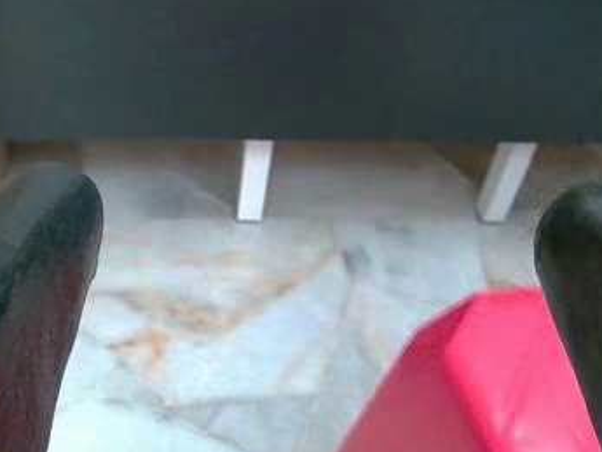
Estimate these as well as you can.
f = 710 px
Input: What's the z-distance of the spot at pixel 578,297 from the camera?
Output: 94 millimeters
Input: Which lies at the greater depth: the spot at pixel 522,435 or the spot at pixel 365,311?
Output: the spot at pixel 365,311
Input: Identify the one closer to the camera: the spot at pixel 407,381 or the spot at pixel 508,232.
Output: the spot at pixel 407,381
Input: Measured from the camera, is the spot at pixel 239,327 farther than the spot at pixel 515,189?
Output: no
Input: Could you work out the distance between the spot at pixel 522,435 and the spot at pixel 239,327?
Output: 639 millimeters
Input: Could you tell me how far apart the spot at pixel 407,381 and the spot at pixel 578,297 really are?
Output: 324 millimeters
Input: Please estimate how far the spot at pixel 508,232 lies from the spot at pixel 365,311.
Output: 325 millimeters
